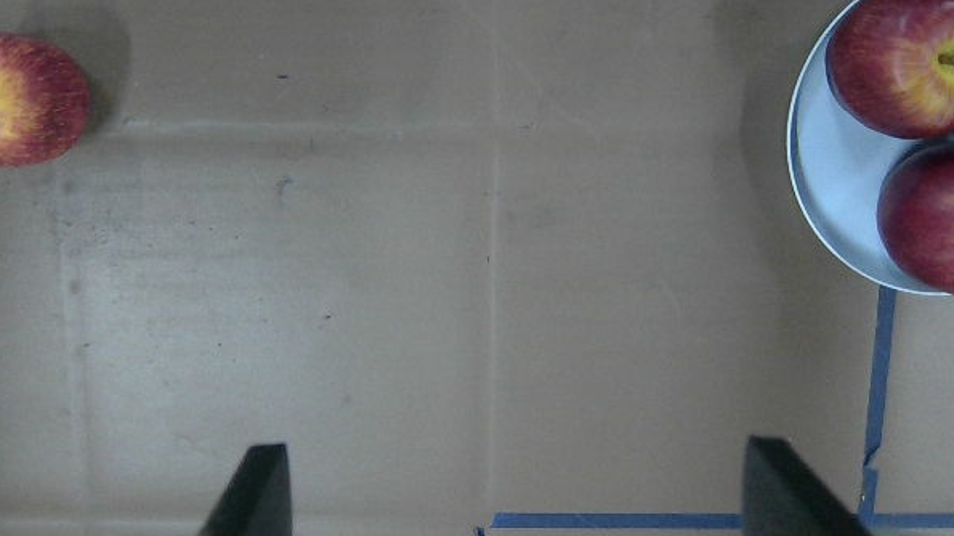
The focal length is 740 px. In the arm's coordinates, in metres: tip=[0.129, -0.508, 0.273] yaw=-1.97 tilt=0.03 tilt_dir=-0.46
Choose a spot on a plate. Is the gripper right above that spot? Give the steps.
Plate: pixel (840, 161)
Where the gripper would land: (481, 256)
Offset right in the image ≈ 0.202 m
Offset up in the image ≈ 0.049 m
Image right, in the arm's axes = (cos(yaw), sin(yaw)) = (cos(-1.97), sin(-1.97)) = (-0.389, -0.921)
Image up, in the arm's axes = (-sin(yaw), cos(yaw)) = (0.921, -0.389)
Move = offset right * image right + offset up * image up = 0.202 * (-0.389, -0.921) + 0.049 * (0.921, -0.389) = (-0.033, -0.205) m
Goal = tip + move = (0.129, -0.508) + (-0.033, -0.205) = (0.096, -0.713) m
Length of the move = sqrt((-0.033)^2 + (-0.205)^2) = 0.208 m
Lined up (within 0.02 m)? 0.208 >= 0.02, so no
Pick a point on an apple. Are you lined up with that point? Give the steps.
Apple: pixel (13, 89)
Where the gripper would land: (481, 256)
Offset right in the image ≈ -0.228 m
Offset up in the image ≈ 0.099 m
Image right, in the arm's axes = (cos(yaw), sin(yaw)) = (cos(-1.97), sin(-1.97)) = (-0.389, -0.921)
Image up, in the arm's axes = (-sin(yaw), cos(yaw)) = (0.921, -0.389)
Move = offset right * image right + offset up * image up = -0.228 * (-0.389, -0.921) + 0.099 * (0.921, -0.389) = (0.180, 0.171) m
Goal = tip + move = (0.129, -0.508) + (0.180, 0.171) = (0.309, -0.337) m
Length of the move = sqrt(0.180^2 + 0.171^2) = 0.248 m
Lined up (within 0.02 m)? 0.248 >= 0.02, so no
